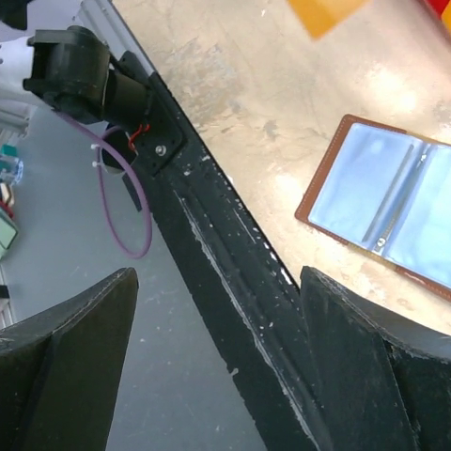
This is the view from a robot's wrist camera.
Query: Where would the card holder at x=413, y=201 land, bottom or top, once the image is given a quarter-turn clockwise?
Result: bottom
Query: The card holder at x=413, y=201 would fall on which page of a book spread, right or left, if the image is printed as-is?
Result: right
